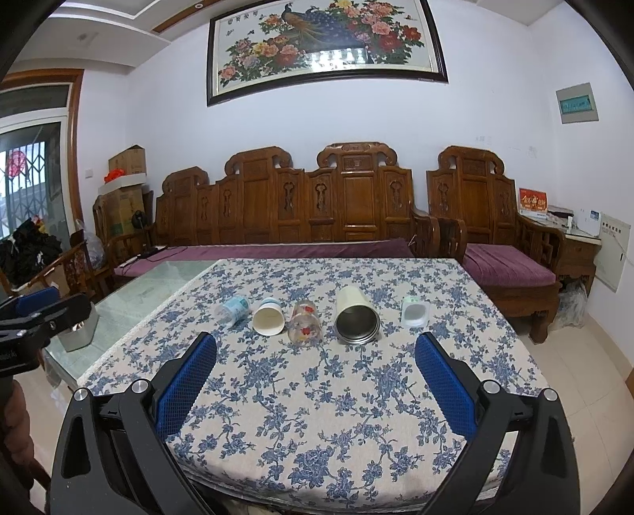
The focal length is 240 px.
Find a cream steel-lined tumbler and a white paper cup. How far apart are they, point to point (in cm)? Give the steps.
Cream steel-lined tumbler: at (355, 314), depth ≈ 48.5 cm
White paper cup: at (269, 317), depth ≈ 51.9 cm
Difference in the image plane ≈ 18.2 cm
Depth difference = 51.9 - 48.5 = 3.4 cm
Straight-line distance = √(difference in the image plane² + depth difference²) = √(18.2² + 3.4²) = 18.5 cm
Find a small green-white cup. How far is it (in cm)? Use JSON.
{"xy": [414, 311], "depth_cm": 50.1}
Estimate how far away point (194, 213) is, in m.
1.79
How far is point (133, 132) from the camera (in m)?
1.74
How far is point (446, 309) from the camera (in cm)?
55.4
